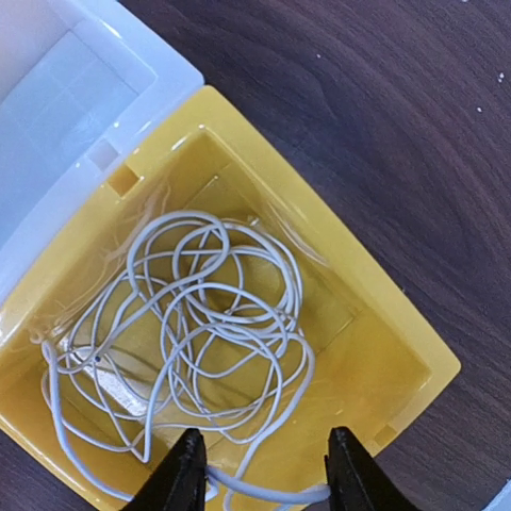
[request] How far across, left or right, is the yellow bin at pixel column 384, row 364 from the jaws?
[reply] 4.4 cm right
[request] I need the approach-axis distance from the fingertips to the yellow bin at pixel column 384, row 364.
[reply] about 3.5 cm
